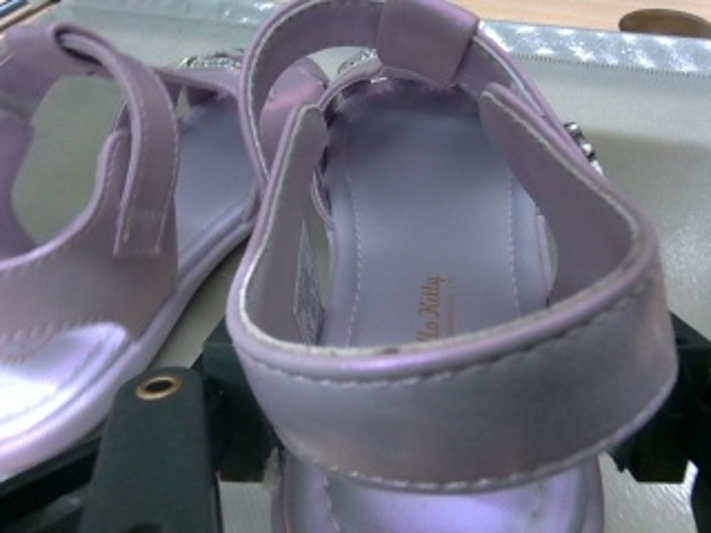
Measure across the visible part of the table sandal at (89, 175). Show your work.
Real size ≈ 9.4 cm
Endpoints: (89, 32), (89, 429)
Size in pixels = 429 - 32 = 397 px
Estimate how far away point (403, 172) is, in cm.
15.5
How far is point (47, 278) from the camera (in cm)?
9.4
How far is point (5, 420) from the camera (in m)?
0.111
